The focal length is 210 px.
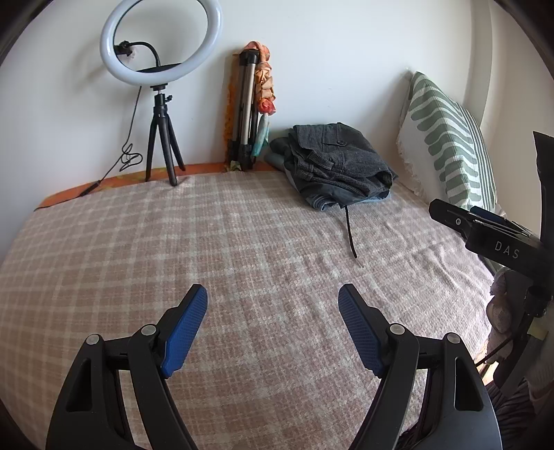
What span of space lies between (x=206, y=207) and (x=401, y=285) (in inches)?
14.00

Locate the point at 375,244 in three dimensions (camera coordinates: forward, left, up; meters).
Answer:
(0.350, -0.182, -0.025)

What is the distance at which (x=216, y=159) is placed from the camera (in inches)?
21.33

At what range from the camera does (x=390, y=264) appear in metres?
0.313

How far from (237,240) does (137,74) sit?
15.16 inches

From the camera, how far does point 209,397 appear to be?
0.486 ft

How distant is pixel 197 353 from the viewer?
18.2 centimetres

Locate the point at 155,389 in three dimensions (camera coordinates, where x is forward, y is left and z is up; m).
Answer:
(0.042, 0.034, -0.047)

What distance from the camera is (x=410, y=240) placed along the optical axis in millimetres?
374

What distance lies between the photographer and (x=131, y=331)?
0.180m

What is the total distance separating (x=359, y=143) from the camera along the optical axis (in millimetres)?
467

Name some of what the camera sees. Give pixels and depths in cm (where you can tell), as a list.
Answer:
- ring light (160, 37)
- checked blanket (172, 242): 29.6 cm

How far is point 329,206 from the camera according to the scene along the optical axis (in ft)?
1.328

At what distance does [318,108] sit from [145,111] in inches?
18.22

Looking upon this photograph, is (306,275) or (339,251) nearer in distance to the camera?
(306,275)

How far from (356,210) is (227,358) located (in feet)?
1.237

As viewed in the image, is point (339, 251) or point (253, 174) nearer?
point (339, 251)

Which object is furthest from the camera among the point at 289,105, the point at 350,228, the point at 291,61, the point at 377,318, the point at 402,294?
the point at 289,105
